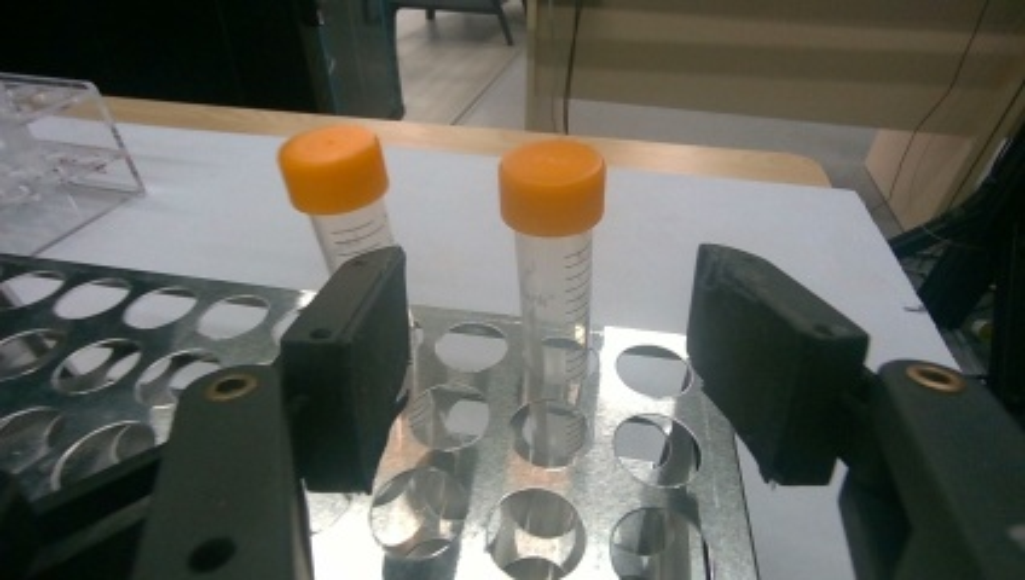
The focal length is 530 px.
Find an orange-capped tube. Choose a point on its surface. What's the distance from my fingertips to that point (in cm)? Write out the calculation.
Where the fingertips would meet: pixel (553, 320), depth ≈ 11.2 cm
Orange-capped tube: pixel (329, 158), depth ≈ 10.2 cm
Ahead = object depth - fingertip depth = 10.2 - 11.2 = -1.0 cm
Right of the fingertips ≈ -4.4 cm
Down from the fingertips ≈ -3.2 cm
Straight-line distance = √(ahead² + right² + down²) = √((-1.0)² + (-4.4)² + (-3.2)²) = 5.5 cm
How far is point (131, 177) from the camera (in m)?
0.367
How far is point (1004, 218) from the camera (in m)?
1.032
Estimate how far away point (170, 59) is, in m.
1.226
